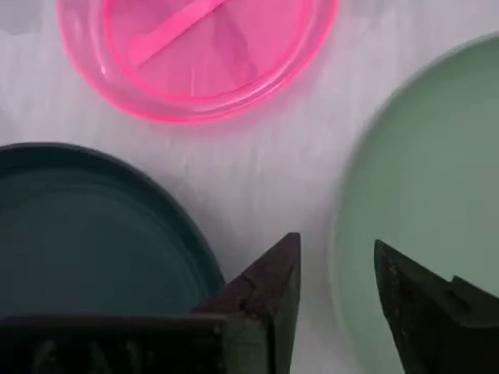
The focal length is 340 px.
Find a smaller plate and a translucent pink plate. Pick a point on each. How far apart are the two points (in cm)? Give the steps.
Smaller plate: pixel (84, 244), depth ≈ 17.5 cm
Translucent pink plate: pixel (185, 57), depth ≈ 19.2 cm
Difference across the image ≈ 11.3 cm
Depth difference = 19.2 − 17.5 = 1.7 cm
Distance = √(difference across the image² + depth difference²) = √(11.3² + 1.7²) = 11.4 cm
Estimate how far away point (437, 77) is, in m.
0.18
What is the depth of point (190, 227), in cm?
15.0
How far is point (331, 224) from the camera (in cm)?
17.1
